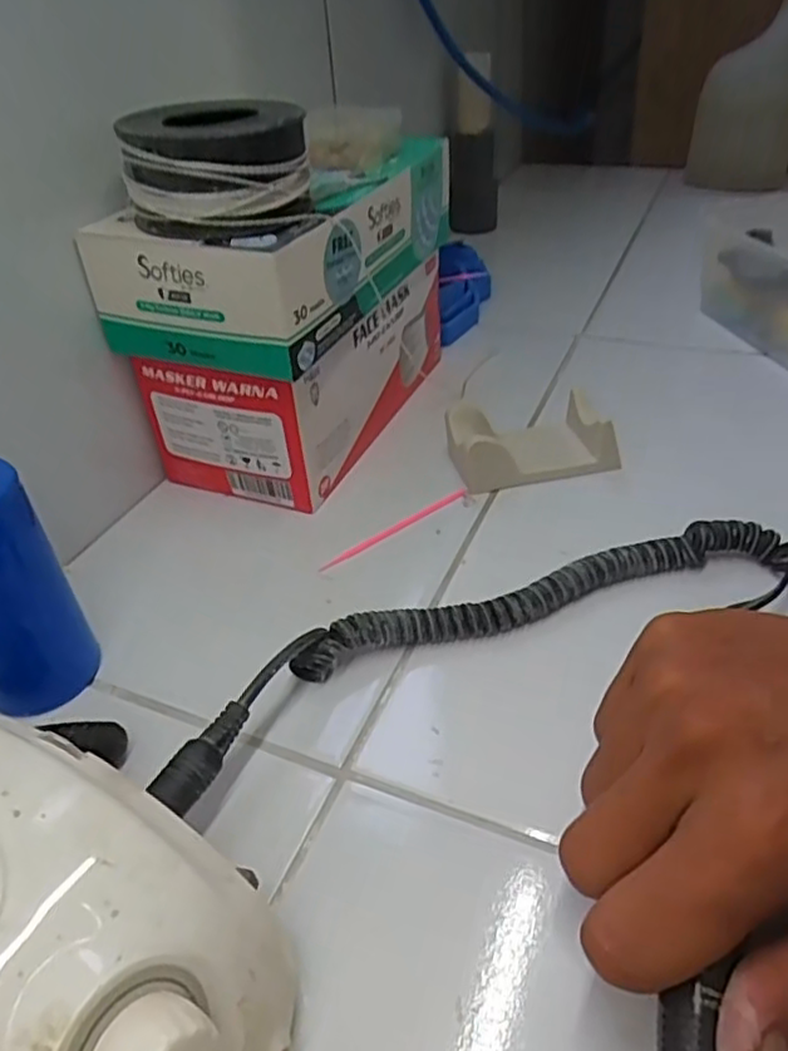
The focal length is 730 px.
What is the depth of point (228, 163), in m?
0.303
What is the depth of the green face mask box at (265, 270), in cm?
40.8
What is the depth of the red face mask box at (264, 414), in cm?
46.2
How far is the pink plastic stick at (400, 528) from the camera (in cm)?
38.7
